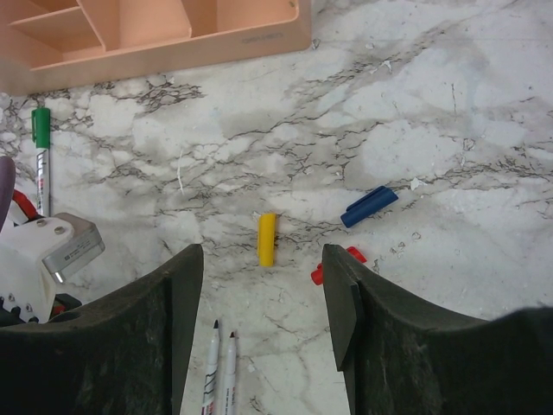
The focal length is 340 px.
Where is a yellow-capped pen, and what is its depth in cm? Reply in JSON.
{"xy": [268, 220], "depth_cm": 26.4}
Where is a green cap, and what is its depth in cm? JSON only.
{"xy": [41, 114], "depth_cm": 33.6}
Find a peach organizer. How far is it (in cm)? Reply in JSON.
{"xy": [58, 43], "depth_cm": 30.6}
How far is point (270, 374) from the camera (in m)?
0.272
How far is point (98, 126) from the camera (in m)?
0.326
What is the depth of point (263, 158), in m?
0.276
